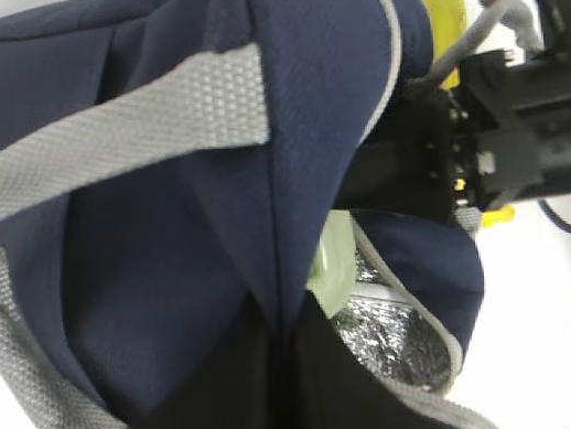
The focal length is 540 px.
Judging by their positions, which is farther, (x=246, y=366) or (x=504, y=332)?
(x=504, y=332)

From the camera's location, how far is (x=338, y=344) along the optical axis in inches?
3.65

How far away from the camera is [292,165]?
9.9 cm

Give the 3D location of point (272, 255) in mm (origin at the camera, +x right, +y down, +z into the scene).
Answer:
(-2, 8, 101)

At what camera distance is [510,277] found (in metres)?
0.458

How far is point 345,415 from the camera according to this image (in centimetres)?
7.1

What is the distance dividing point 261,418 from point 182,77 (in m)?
0.057

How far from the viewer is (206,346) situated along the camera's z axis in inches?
5.20

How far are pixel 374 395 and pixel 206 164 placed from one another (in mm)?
52

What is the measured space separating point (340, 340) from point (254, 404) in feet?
0.085

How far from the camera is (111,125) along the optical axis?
0.329 ft

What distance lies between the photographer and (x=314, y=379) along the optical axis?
0.267 feet

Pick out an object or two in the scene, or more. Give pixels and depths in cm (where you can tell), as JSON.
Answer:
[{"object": "box", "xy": [333, 272]}, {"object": "grey strap handle", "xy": [108, 136], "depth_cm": 10.1}]

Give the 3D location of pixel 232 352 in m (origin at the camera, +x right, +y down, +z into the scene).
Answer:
(-0.009, 0.022, 0.088)

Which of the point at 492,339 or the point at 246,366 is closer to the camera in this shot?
the point at 246,366

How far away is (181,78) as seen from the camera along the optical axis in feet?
0.309

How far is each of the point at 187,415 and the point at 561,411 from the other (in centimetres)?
50.2

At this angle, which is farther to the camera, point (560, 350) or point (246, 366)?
point (560, 350)
